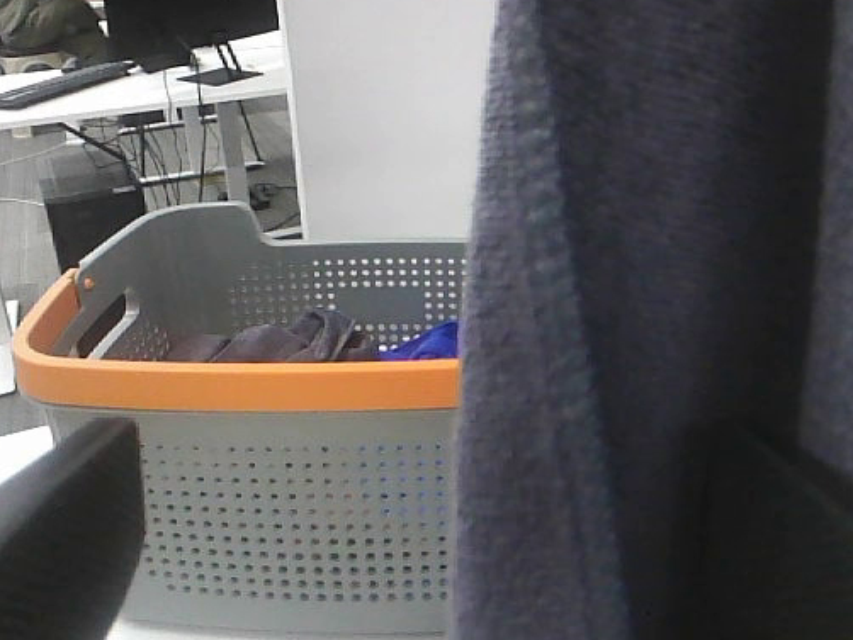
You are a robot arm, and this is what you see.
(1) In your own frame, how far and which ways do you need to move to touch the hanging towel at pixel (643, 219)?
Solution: Right by 0.025 metres, up by 0.042 metres, back by 0.010 metres.
